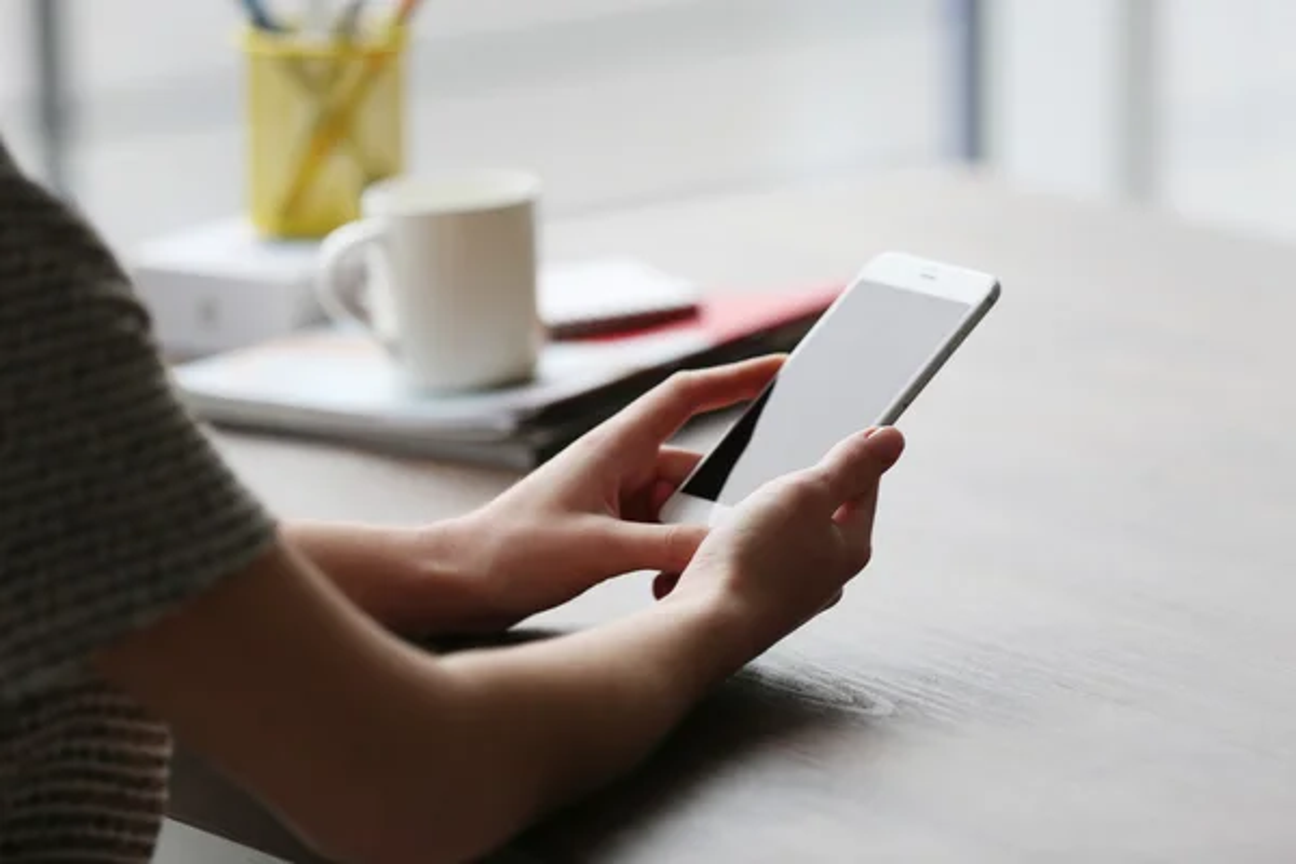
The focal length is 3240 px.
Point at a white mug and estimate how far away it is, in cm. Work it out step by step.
Position in the image: (446, 277)
Edge pixels: (385, 180), (513, 381)
Apparent size = √((513 − 385)² + (381 − 180)²) = 238 px
Actual size ≈ 9.8 cm
Depth = focal length × actual size / apparent size = 3240 × 9.8 / 238 = 133.4 cm
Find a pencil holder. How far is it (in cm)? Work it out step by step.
Position in the image: (318, 128)
Edge pixels: (288, 236), (342, 42)
Apparent size = √((342 − 288)² + (236 − 42)²) = 201 px
Actual size ≈ 9.6 cm
Depth = focal length × actual size / apparent size = 3240 × 9.6 / 201 = 154.7 cm
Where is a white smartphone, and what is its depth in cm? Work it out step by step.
Position in the image: (843, 379)
Edge pixels: (666, 521), (973, 271)
Apparent size = √((973 − 666)² + (521 − 271)²) = 396 px
Actual size ≈ 13.8 cm
Depth = focal length × actual size / apparent size = 3240 × 13.8 / 396 = 112.9 cm
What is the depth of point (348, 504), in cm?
123.4
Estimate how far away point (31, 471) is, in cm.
89.6
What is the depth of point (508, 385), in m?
1.333
